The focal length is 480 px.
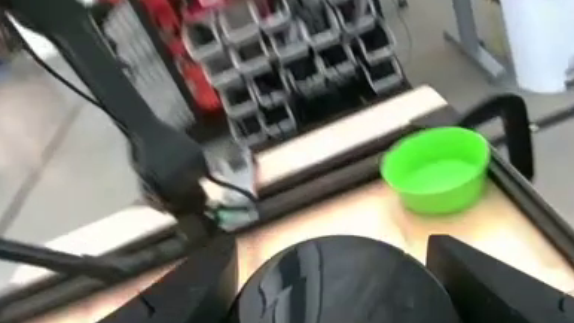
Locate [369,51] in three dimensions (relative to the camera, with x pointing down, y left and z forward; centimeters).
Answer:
(-51.0, -38.3, 224.9)

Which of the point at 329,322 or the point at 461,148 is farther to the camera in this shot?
the point at 461,148

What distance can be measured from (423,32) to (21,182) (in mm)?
3016

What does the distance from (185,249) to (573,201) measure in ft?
4.53

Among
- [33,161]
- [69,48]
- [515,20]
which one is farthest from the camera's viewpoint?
[33,161]

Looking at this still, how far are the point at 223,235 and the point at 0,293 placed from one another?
0.38m

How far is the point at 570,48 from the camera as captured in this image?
6.345ft

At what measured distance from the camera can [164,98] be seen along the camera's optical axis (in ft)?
9.38

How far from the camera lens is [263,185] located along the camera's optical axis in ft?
2.29

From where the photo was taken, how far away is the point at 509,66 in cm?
227.6

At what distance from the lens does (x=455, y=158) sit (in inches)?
22.42

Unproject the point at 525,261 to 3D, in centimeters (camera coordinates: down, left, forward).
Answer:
(9.4, -22.5, 45.0)

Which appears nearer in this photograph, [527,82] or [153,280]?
[153,280]

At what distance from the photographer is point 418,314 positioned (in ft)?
0.25

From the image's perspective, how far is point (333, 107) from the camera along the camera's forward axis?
237.2cm

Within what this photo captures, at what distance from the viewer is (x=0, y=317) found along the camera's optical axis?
0.69 metres

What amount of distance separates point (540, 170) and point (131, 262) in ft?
5.03
